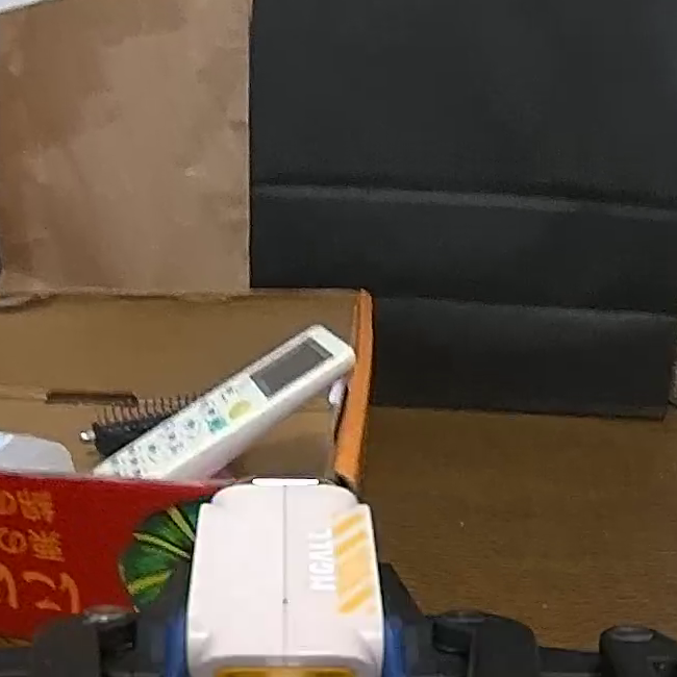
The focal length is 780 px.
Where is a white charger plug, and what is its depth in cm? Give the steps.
Position in the image: (283, 626)
Endpoints: (186, 633), (384, 633)
Size in pixels = 384 - 186 = 198 px
Real size ≈ 2.9 cm
Distance from the camera = focal length * real size / size in pixels = 780 * 2.9 / 198 = 11.4 cm
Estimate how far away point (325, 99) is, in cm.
40.9
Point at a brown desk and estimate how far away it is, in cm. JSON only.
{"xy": [648, 511], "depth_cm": 33.0}
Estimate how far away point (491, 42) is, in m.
0.380
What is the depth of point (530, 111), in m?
0.388
